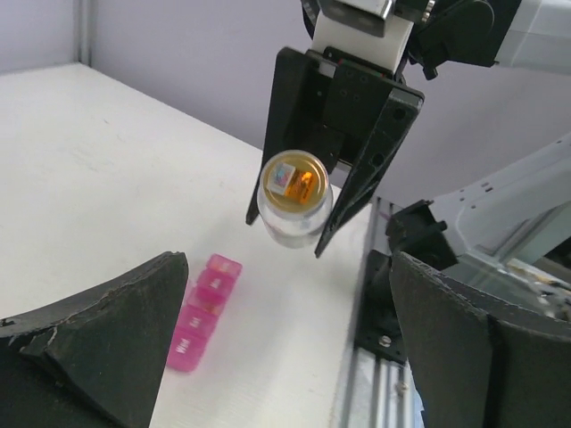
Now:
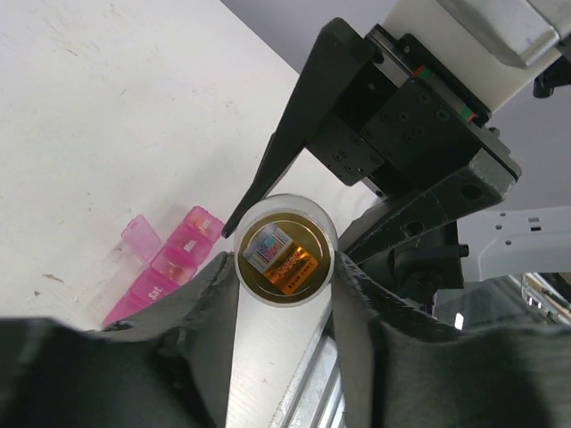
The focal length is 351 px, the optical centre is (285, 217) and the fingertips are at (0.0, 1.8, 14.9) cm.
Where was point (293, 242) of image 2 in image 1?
[297, 168]
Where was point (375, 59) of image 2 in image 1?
[313, 65]
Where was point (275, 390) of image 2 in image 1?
[323, 398]
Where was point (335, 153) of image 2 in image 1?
[313, 149]
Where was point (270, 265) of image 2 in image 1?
[286, 187]
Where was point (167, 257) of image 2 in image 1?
[199, 294]
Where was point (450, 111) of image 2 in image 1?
[366, 75]
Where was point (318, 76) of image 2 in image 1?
[282, 82]
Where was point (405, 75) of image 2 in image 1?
[333, 67]
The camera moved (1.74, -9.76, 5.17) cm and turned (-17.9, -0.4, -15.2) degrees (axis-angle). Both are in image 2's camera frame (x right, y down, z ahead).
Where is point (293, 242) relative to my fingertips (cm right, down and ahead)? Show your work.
In image 1: (297, 168)
Lens distortion: small
Without the rotation = (297, 168) rotated by (17.9, 0.4, 15.2) degrees = (330, 54)
Parallax in y = 54 - 242 = -188 px
Pixels from centre = 54 - 217 = -163 px
Depth = (focal length * move down - pixels from centre * move ahead) / parallax = (351 * (-9.76) - (-163) * 5.17) / (-188) = (-3425.76 - (-842.71)) / (-188) = -2583.05 / (-188) = 13.7 cm
Right of the camera = (x - centre x) * depth / focal length = (293 - 285) * 13.7 / 351 = 0.3 cm
Down from the camera = (y - centre y) * depth / focal length = (242 - 217) * 13.7 / 351 = 1.0 cm
From the fingertips = (right, down, depth) - fingertips = (0.3, 1.0, 13.7) - (0.0, 1.8, 14.9) = (0.3, -0.8, -1.2) cm
Would the fingertips close on that exact spot? maybe
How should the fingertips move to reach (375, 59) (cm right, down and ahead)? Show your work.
In image 1: (313, 65)
Lens distortion: small
Without the rotation = (313, 65) rotated by (17.9, 0.4, 15.2) degrees = (386, -73)
Parallax in y = -73 - 59 = -132 px
Pixels from centre = -73 - 217 = -290 px
Depth = (focal length * move down - pixels from centre * move ahead) / parallax = (351 * (-9.76) - (-290) * 5.17) / (-132) = (-3425.76 - (-1499.3)) / (-132) = -1926.46 / (-132) = 14.6 cm
Right of the camera = (x - centre x) * depth / focal length = (375 - 285) * 14.6 / 351 = 3.7 cm
Down from the camera = (y - centre y) * depth / focal length = (59 - 217) * 14.6 / 351 = -6.6 cm
From the fingertips = (right, down, depth) - fingertips = (3.7, -6.6, 14.6) - (0.0, 1.8, 14.9) = (3.7, -8.4, -0.3) cm
Would the fingertips close on that exact spot? no
